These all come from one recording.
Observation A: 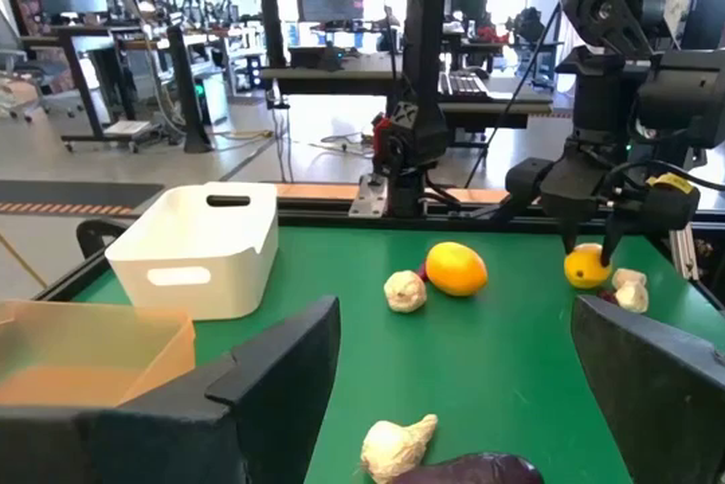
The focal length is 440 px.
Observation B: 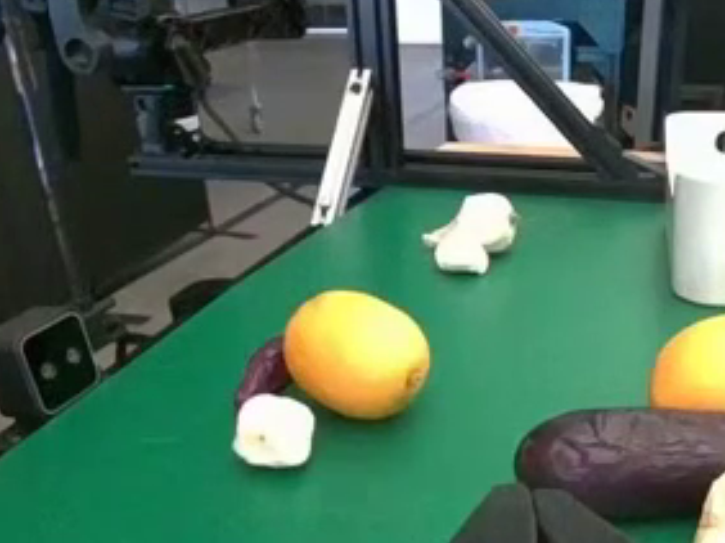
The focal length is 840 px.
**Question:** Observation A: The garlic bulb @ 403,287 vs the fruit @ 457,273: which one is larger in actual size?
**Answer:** The fruit.

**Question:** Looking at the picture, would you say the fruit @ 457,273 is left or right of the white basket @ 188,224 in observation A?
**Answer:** Right.

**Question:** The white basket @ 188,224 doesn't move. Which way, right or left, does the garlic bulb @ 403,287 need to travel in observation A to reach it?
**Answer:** Left.

